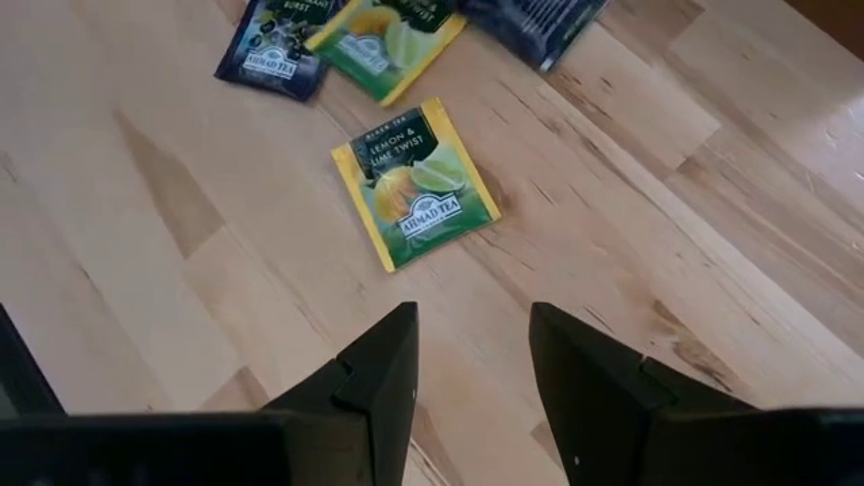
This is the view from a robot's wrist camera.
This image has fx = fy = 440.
Question: Could you work out the full three-part move from my fingertips to the lemon-and-lime packet near 415,185?
Answer: Left 0.9 inches / up 0.1 inches / forward 5.1 inches.

